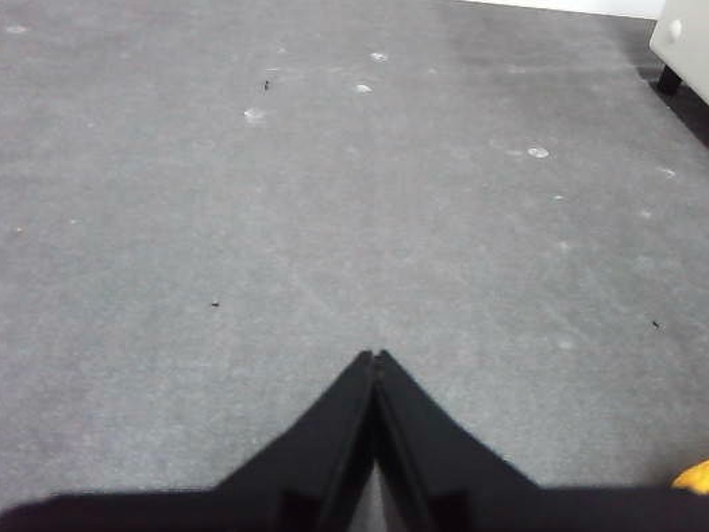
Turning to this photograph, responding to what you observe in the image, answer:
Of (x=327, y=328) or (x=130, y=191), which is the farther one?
(x=130, y=191)

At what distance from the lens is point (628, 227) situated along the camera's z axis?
37.1 centimetres

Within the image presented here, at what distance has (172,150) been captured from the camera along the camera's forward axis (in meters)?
0.386

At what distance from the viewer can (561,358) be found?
284 millimetres

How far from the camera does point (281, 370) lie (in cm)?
26.3

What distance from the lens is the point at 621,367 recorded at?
283 millimetres

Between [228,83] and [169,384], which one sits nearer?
[169,384]

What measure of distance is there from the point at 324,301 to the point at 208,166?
0.134 metres

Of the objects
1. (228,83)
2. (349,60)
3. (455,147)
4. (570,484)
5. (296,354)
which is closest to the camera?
(570,484)

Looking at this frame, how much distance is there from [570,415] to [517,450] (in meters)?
0.032

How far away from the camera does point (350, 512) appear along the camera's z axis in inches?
3.76

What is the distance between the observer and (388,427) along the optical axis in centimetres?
10.0

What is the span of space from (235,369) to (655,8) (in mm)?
710

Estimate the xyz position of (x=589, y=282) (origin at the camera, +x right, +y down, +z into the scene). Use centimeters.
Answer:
(12.7, 0.9, 32.8)

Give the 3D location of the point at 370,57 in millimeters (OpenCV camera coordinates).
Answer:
(14, -186, 540)

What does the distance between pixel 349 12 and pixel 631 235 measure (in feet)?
1.295

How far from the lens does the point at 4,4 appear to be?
54.0 cm

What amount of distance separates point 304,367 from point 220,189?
141 millimetres

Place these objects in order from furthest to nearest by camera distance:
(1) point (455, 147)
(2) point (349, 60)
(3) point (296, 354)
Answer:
(2) point (349, 60) → (1) point (455, 147) → (3) point (296, 354)

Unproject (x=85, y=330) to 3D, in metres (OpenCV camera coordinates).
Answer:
(-0.116, 0.028, 0.270)

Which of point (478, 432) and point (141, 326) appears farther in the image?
point (141, 326)

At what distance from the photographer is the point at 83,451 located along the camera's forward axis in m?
0.227

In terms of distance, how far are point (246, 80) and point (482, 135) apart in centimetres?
18.7
